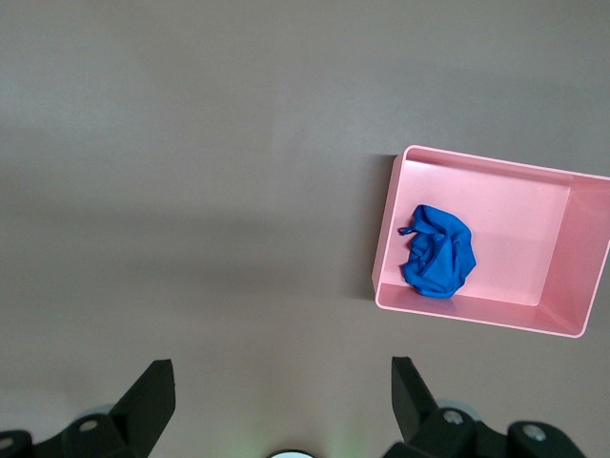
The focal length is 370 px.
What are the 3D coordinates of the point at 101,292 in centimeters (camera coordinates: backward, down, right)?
(-66.4, 11.2, -37.3)

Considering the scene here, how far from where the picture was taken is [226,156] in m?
0.62

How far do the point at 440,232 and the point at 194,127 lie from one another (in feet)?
1.45

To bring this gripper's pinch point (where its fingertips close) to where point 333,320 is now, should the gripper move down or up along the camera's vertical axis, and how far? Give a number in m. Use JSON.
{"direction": "down", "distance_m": 0.101}

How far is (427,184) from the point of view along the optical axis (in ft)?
2.03

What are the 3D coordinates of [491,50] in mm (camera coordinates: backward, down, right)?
(-580, -286, 292)

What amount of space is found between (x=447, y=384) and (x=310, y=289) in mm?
315

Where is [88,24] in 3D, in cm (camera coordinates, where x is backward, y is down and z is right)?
(-58.5, -33.0, -35.1)

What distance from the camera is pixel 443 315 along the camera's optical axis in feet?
1.86

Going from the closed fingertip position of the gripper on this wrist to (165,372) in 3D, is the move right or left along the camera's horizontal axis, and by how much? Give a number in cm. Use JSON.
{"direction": "left", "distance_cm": 4.4}

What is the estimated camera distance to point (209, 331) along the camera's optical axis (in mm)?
672

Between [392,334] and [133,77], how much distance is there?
623mm

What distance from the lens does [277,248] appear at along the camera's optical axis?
0.64 m

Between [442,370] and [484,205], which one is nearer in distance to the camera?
[484,205]

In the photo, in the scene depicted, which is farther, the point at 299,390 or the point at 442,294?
the point at 299,390

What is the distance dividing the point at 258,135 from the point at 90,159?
0.958ft

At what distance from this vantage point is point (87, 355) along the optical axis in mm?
686

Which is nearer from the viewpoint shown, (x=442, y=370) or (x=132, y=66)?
(x=132, y=66)

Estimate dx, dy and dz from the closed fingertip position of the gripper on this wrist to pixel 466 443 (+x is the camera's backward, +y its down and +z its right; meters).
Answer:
(0.069, -0.005, 0.052)

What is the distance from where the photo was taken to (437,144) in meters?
0.61

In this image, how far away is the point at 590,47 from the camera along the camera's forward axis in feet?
1.89

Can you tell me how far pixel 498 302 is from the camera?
64.7 cm

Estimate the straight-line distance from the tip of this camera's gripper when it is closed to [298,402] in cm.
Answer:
59.3

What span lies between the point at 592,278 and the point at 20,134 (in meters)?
0.94

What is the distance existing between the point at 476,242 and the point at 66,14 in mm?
771
